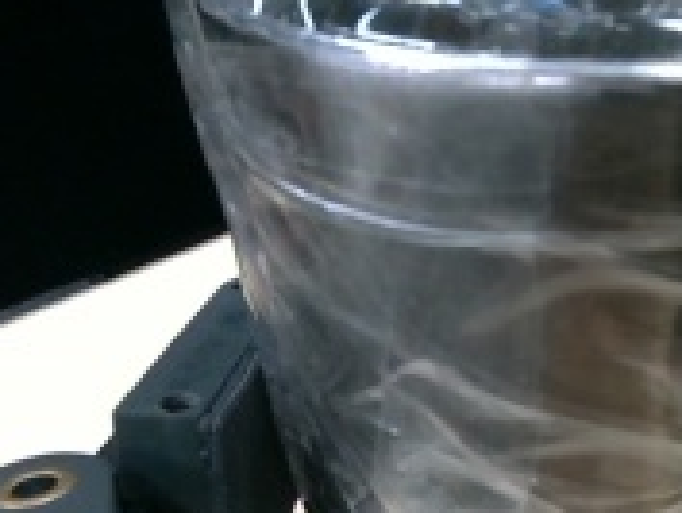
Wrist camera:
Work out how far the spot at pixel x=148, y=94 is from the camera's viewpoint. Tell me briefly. About 1.40 m from the camera.
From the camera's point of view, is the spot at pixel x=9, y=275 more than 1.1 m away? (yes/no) Yes
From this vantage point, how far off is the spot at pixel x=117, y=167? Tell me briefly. About 1.43 m.
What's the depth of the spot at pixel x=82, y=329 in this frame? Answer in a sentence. The depth is 0.50 m.
